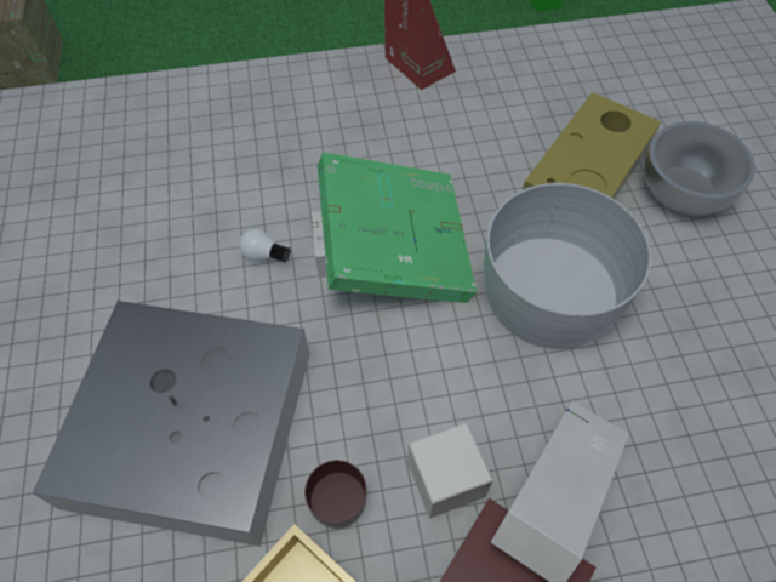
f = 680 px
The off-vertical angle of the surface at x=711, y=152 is 19 deg.
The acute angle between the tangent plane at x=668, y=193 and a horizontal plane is 84 deg.
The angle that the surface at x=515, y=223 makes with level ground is 83 deg.
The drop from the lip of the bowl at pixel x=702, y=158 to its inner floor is 5 centimetres.
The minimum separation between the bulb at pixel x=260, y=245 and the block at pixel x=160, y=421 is 9 centimetres.
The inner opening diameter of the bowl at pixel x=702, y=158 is 10 centimetres.
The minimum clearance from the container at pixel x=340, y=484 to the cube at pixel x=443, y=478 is 4 centimetres.
